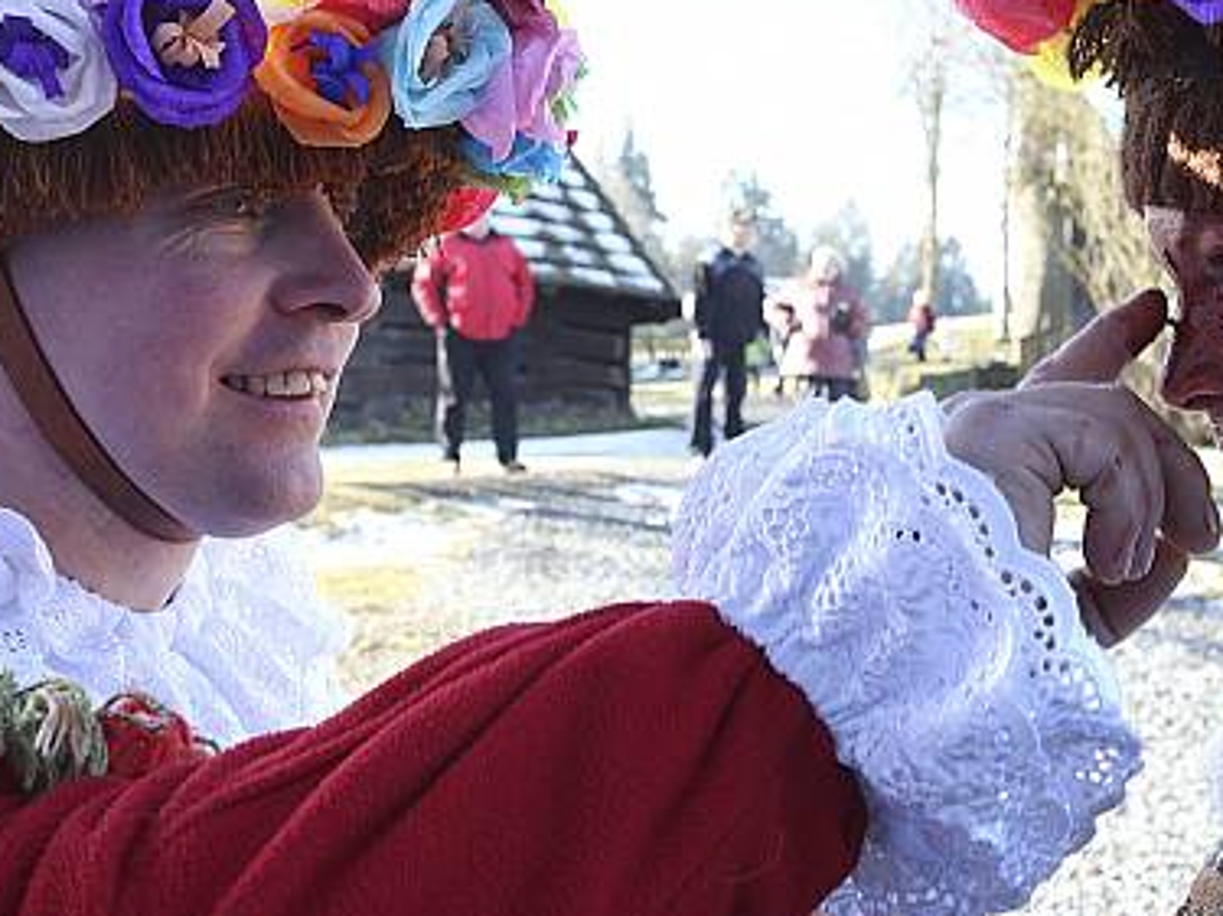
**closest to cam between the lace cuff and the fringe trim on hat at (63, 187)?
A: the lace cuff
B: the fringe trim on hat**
A

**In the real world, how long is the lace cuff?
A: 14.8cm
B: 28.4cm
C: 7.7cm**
A

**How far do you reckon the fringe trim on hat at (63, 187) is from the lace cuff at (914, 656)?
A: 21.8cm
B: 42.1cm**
B

